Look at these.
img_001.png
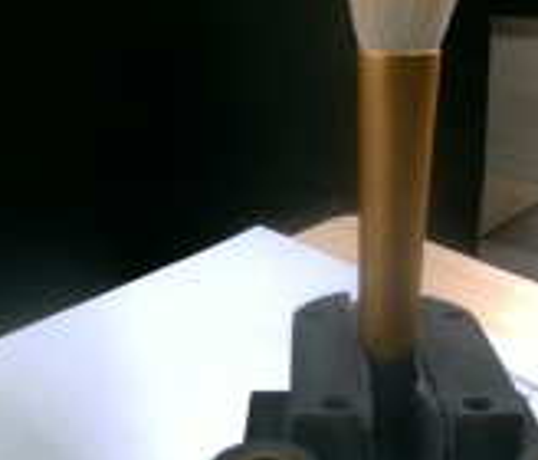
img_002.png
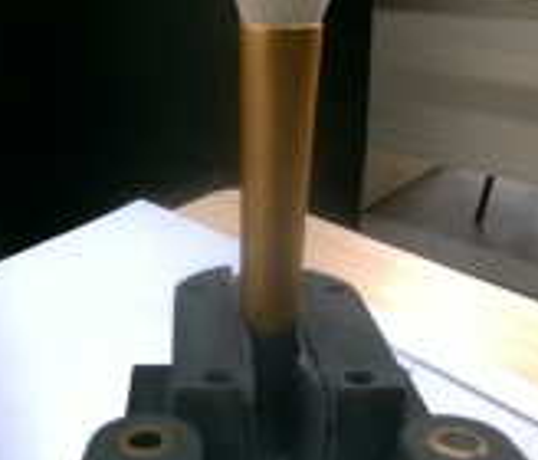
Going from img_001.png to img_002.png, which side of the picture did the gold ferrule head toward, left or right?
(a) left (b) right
a
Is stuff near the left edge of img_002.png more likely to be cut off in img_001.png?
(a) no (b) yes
a
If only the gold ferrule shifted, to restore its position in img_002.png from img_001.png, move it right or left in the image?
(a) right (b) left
b
